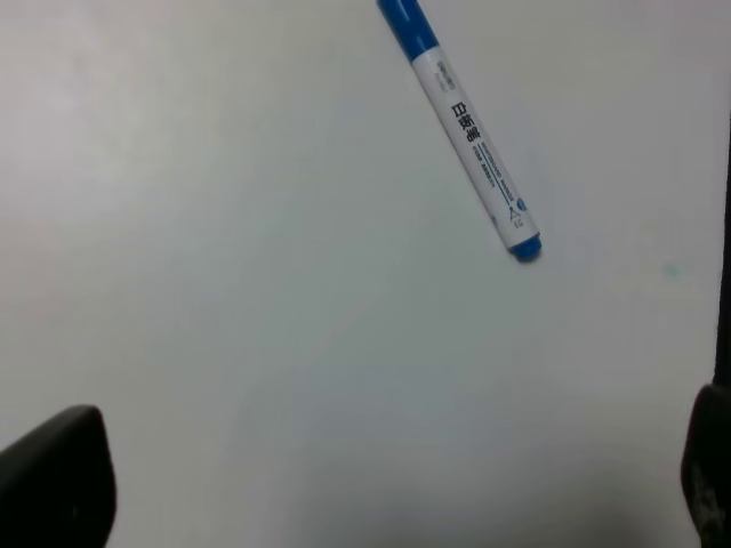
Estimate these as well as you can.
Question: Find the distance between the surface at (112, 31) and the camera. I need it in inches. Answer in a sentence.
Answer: It's roughly 11.9 in from the lens.

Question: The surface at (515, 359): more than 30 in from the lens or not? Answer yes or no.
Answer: No.

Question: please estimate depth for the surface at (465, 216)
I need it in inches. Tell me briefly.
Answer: About 12.7 in.

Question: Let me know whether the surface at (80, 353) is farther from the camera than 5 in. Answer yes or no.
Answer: Yes.

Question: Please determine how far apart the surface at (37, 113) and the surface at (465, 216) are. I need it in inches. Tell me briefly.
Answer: Looks like 7.6 in.

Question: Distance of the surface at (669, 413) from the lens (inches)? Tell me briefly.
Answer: Depth: 13.2 in.

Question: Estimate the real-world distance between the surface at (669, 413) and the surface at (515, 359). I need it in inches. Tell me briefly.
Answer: About 3.2 in.

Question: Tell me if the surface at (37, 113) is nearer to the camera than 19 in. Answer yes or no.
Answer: Yes.

